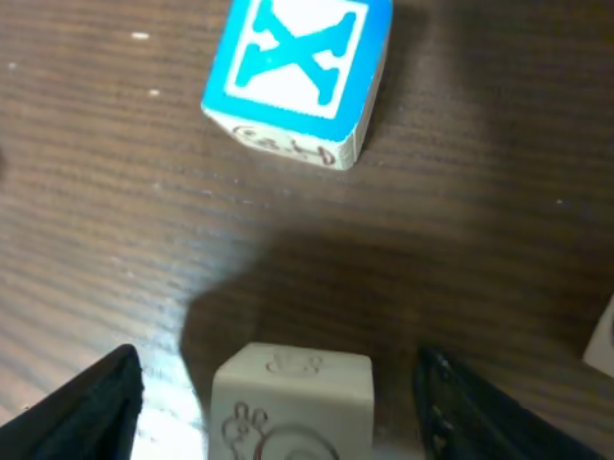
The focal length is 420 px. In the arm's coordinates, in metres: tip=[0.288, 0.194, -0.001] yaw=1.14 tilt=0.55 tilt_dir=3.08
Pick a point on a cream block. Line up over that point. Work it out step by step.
Cream block: at (293, 399)
Spot straight below the gripper: (269, 380)
Error right in the image ≈ 0.009 m
Error up in the image ≈ 0.002 m
Image right, in the arm's axes = (cos(yaw), sin(yaw)) = (cos(1.14), sin(1.14)) = (0.418, 0.909)
Image up, in the arm's axes = (-sin(yaw), cos(yaw)) = (-0.909, 0.418)
Move = error right × image right + error up × image up = 0.009 × (0.418, 0.909) + 0.002 × (-0.909, 0.418) = (0.002, 0.009) m
New position = tip + move = (0.288, 0.194) + (0.002, 0.009) = (0.290, 0.203) m
Distance to move = √(0.002² + 0.009²) = 0.009 m
Lined up before the move (within 0.02 m)? 0.009 < 0.02, so yes
